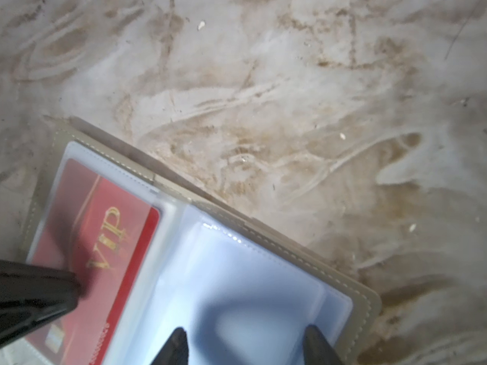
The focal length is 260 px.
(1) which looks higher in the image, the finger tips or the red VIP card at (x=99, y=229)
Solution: The red VIP card at (x=99, y=229).
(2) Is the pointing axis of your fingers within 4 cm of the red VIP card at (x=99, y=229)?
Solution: Nope.
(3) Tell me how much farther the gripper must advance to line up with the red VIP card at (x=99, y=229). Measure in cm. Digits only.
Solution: 3
